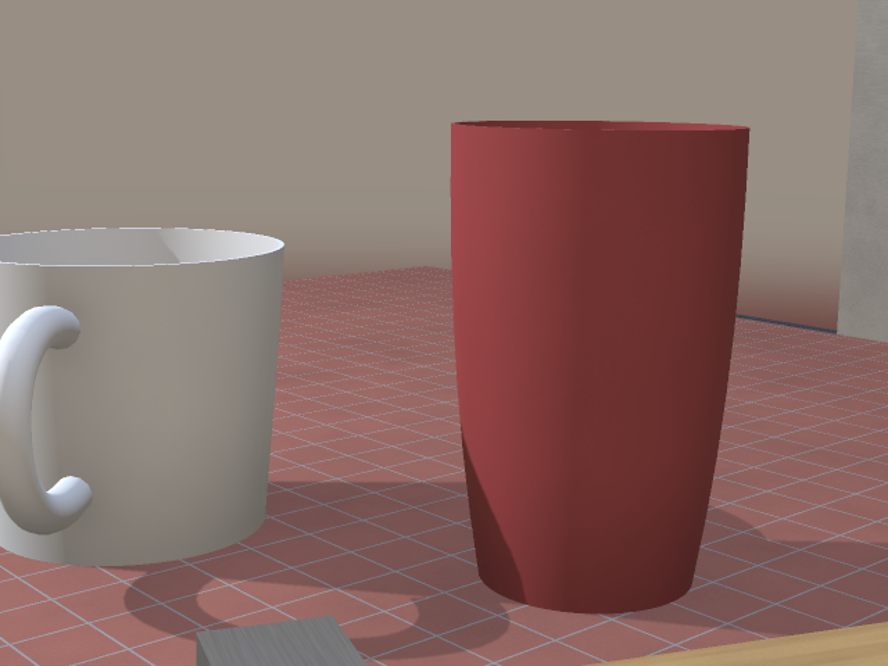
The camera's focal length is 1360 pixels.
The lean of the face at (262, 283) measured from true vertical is 3°.
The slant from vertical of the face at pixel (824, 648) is 90°.
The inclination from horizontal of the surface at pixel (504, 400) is 86°.
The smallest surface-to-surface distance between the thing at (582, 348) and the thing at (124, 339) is 2 inches.
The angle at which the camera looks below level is 10°.
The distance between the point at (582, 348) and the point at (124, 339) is 4 inches.
